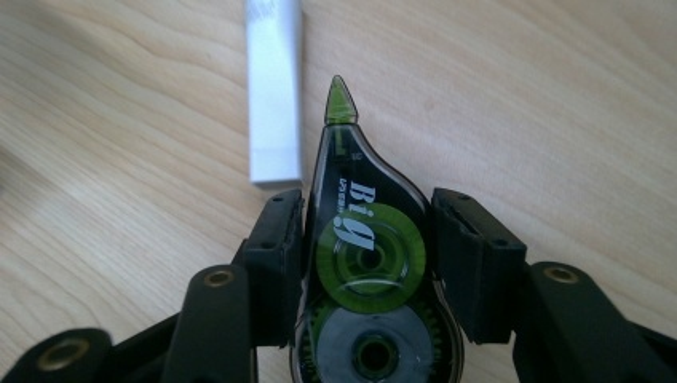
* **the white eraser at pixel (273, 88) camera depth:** 0.13m
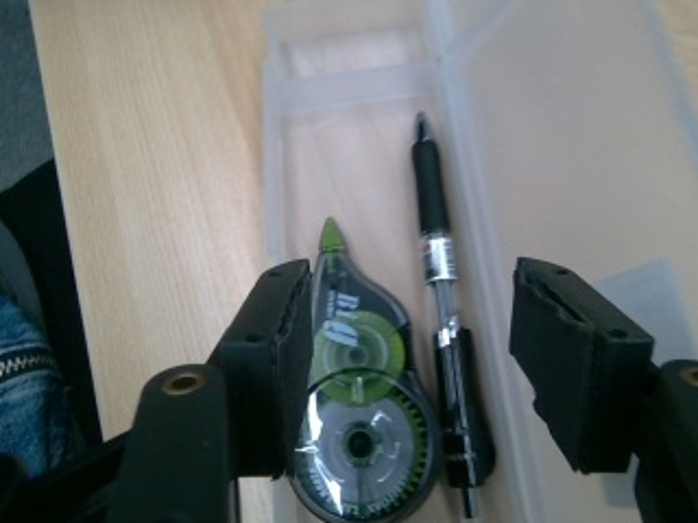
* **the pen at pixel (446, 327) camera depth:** 0.16m
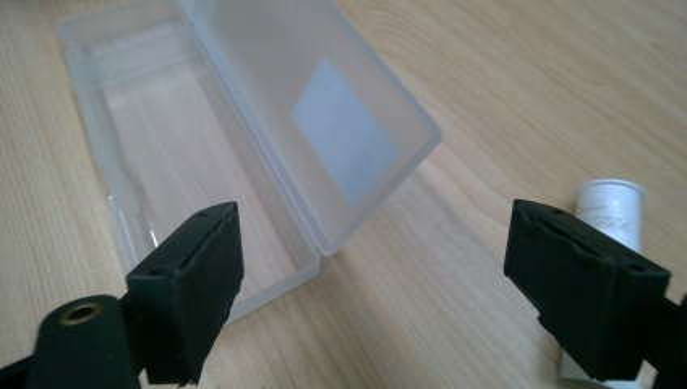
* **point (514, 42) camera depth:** 0.24m
